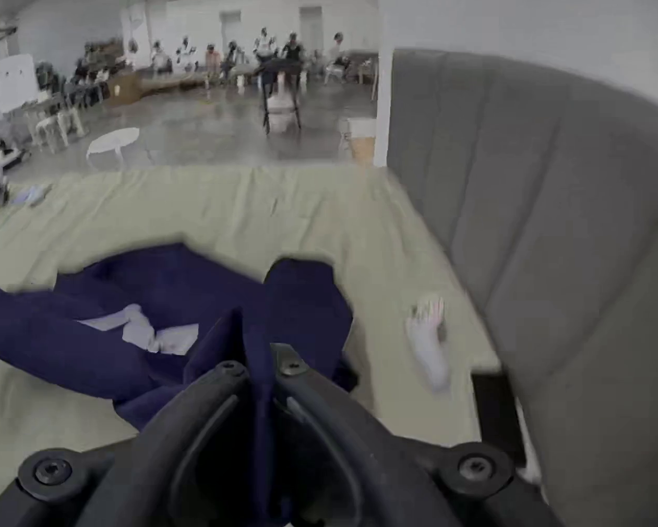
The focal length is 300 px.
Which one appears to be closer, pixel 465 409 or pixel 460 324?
pixel 465 409

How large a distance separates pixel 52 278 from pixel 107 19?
25.746ft

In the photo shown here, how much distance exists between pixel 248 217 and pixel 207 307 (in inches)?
11.57

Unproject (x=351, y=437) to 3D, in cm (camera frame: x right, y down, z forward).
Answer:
(0.7, 4.2, 6.6)

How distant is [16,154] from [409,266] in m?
4.617

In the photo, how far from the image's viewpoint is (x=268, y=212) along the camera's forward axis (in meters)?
0.675

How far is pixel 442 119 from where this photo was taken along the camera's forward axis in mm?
518

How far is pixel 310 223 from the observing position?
2.144ft

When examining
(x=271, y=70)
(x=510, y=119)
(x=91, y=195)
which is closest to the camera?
(x=510, y=119)

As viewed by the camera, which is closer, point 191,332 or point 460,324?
point 191,332

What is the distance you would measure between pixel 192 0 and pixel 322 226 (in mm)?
7259

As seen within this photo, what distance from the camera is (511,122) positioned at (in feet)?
1.075

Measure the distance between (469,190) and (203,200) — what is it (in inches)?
24.10

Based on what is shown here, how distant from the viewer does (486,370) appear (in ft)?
1.273

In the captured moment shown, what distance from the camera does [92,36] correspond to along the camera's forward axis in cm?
391.1

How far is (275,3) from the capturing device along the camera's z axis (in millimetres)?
4617

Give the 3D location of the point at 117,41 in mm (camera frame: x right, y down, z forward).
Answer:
(-4686, -5095, 4232)

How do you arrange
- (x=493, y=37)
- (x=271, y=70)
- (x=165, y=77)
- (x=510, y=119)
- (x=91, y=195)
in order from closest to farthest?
(x=510, y=119), (x=493, y=37), (x=91, y=195), (x=271, y=70), (x=165, y=77)

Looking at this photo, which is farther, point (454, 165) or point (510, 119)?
point (454, 165)

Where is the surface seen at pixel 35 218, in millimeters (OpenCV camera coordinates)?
(-846, -98, 564)

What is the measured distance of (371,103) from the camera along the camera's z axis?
439.4 centimetres

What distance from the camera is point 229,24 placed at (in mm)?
4764

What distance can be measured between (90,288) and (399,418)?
52.0 cm
